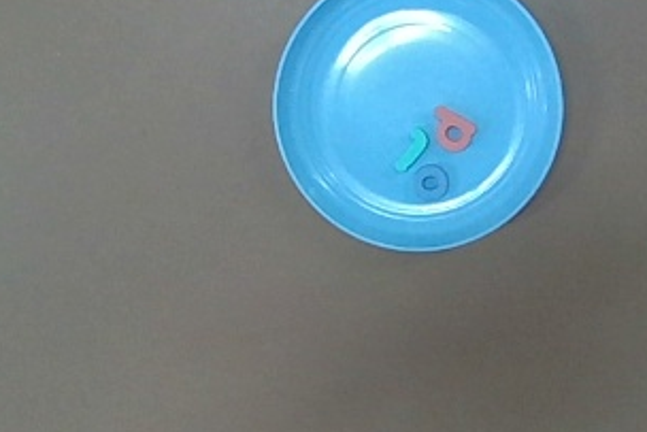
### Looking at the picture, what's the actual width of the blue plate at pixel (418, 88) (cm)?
19.9 cm

